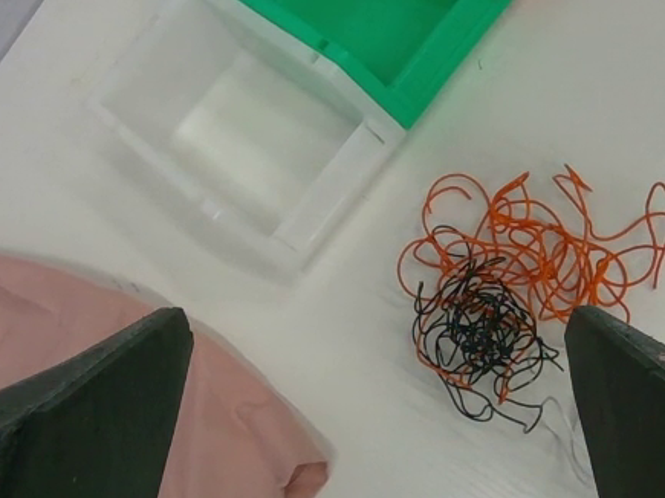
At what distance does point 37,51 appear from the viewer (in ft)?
1.960

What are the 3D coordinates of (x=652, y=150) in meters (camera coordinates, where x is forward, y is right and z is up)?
(0.396, 0.200, 0.062)

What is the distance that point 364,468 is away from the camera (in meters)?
0.412

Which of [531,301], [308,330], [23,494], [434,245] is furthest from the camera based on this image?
[308,330]

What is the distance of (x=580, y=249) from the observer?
394 mm

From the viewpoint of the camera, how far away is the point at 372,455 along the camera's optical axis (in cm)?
41.2

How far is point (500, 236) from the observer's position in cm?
41.5

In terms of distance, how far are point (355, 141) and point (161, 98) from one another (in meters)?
0.163

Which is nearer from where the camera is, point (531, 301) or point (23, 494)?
point (23, 494)

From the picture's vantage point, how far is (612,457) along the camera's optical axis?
0.379 feet

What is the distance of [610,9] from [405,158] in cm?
17.0

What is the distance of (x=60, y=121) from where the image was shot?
567 mm

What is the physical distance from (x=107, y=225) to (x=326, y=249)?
183mm

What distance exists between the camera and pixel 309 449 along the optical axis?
0.402 m

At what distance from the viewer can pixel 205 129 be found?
0.514m

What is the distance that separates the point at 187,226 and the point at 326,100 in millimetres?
139

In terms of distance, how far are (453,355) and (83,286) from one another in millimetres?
261

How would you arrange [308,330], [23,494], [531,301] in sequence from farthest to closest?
[308,330], [531,301], [23,494]

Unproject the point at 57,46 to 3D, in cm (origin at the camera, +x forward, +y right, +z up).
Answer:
(59.1, -23.9, 17.7)

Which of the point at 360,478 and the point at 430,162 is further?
the point at 430,162

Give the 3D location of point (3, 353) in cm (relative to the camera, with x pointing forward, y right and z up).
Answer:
(49.5, -23.5, -7.5)

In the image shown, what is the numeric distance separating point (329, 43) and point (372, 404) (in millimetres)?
226

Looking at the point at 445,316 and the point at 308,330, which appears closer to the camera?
the point at 445,316
